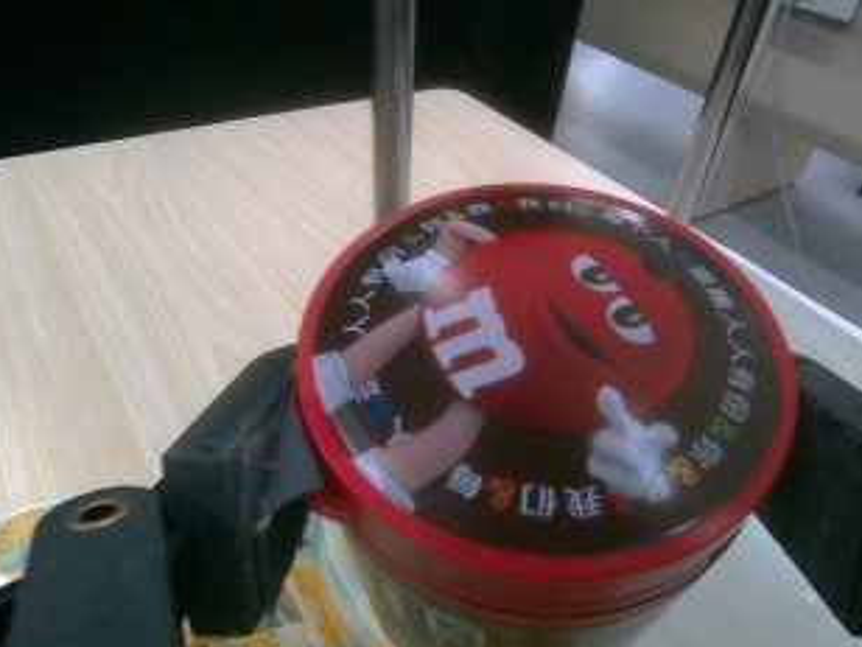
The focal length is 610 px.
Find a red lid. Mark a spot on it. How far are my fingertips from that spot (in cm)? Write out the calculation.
Where the fingertips would meet: pixel (517, 371), depth ≈ 11.2 cm
Red lid: pixel (547, 376), depth ≈ 7.8 cm
Forward = object depth - fingertip depth = 7.8 - 11.2 = -3.4 cm
Right of the fingertips ≈ 0.1 cm
Down from the fingertips ≈ -0.1 cm
Total distance = sqrt(forward^2 + right^2 + down^2) = sqrt((-3.4)^2 + 0.1^2 + (-0.1)^2) = 3.4 cm
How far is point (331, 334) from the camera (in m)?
0.083
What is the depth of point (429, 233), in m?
0.095
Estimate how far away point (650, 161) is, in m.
1.990
